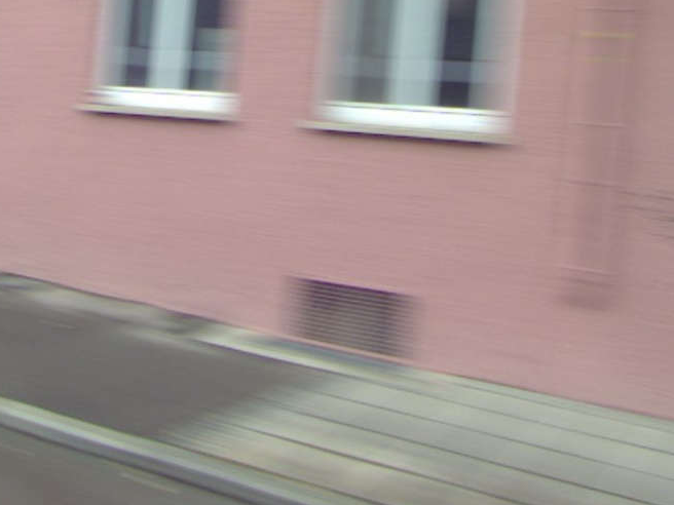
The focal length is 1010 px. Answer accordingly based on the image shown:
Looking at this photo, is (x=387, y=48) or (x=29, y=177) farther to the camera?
(x=29, y=177)

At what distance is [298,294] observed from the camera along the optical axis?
796cm

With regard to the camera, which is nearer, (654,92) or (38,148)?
(654,92)

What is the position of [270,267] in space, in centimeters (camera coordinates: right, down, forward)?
(-54, 11, 799)

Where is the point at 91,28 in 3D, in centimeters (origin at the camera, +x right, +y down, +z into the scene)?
(-215, -189, 862)

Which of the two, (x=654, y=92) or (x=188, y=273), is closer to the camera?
(x=654, y=92)

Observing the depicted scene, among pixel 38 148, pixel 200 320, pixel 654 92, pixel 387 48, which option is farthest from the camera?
pixel 38 148

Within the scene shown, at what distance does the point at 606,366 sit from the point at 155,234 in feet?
12.0

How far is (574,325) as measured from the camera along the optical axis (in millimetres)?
7142

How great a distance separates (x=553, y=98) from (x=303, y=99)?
6.17 feet

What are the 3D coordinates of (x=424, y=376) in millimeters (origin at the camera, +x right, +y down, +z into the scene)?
(597, 832, 7417)

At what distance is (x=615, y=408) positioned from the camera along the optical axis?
7.02 meters

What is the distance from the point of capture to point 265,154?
315 inches

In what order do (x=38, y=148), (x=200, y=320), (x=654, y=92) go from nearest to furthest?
(x=654, y=92), (x=200, y=320), (x=38, y=148)

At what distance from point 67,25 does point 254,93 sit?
2.01m

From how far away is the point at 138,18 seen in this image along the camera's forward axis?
33.1ft

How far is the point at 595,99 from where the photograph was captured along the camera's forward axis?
23.1 feet

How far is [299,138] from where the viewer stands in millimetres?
7885

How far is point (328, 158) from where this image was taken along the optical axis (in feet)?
25.6

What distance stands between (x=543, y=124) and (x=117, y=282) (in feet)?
12.2

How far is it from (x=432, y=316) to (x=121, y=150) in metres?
2.99

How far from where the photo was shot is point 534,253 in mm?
7226

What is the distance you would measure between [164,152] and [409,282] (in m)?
2.34
